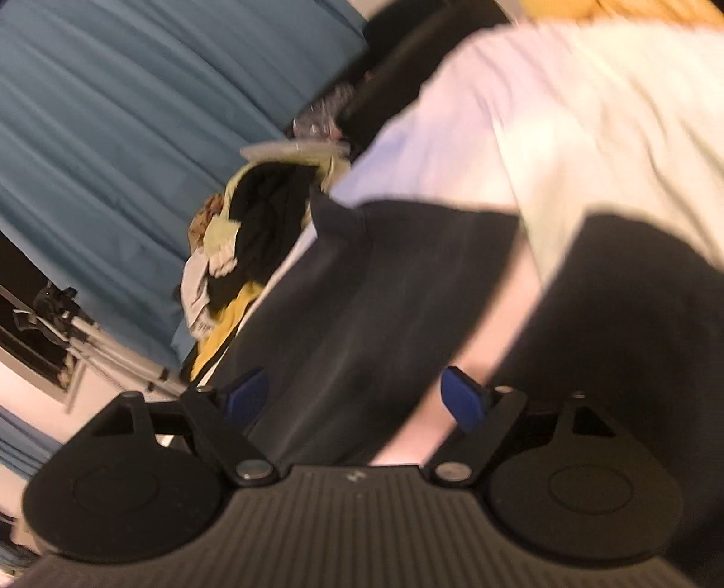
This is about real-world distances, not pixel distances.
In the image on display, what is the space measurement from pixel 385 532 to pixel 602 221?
0.559 ft

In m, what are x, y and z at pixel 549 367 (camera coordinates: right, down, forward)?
(0.083, 0.032, 0.127)

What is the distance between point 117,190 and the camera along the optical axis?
3.420ft

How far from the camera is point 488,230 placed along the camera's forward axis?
193 mm

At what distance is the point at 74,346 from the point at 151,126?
2.881ft

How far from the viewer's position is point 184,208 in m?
1.20

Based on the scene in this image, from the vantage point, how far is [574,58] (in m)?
0.21

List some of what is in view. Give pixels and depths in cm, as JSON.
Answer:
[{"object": "bed", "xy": [565, 118], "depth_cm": 20.0}]

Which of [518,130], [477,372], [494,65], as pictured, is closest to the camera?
[477,372]

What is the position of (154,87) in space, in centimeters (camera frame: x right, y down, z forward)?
(-79.2, -80.3, 96.0)

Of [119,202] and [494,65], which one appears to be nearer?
[494,65]

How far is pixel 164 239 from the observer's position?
1.20 meters

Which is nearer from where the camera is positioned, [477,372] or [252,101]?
[477,372]

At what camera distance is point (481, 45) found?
35.6 centimetres

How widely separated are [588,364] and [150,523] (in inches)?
6.10

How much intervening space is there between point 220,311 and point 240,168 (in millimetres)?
632

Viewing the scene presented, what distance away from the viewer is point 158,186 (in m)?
1.12

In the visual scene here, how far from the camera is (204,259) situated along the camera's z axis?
102.6 cm
